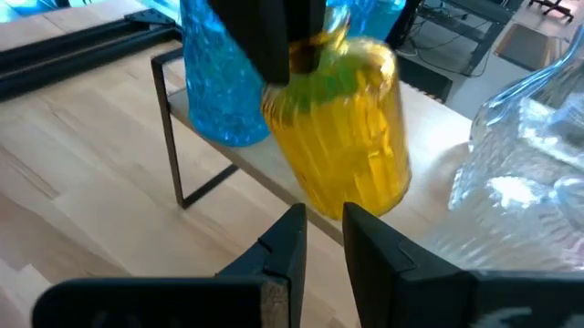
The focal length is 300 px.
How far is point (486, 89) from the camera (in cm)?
250.9
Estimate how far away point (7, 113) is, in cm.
36.1
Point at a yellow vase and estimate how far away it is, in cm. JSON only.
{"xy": [333, 113], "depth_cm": 11.1}
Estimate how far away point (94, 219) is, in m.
0.30
